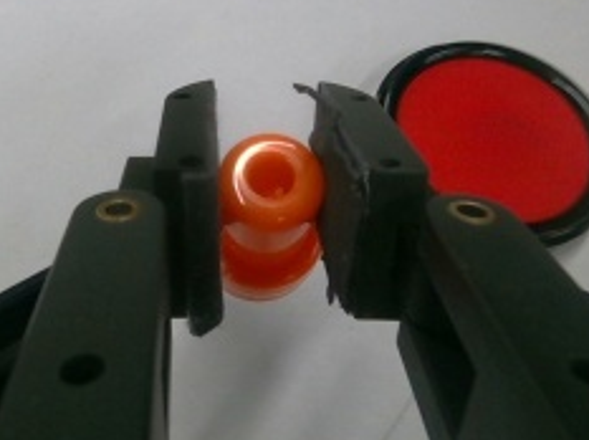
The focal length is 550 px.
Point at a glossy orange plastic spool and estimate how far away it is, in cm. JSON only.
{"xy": [269, 170], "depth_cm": 10.6}
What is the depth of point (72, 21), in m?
0.185
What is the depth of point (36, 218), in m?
0.152
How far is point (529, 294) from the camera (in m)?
0.063
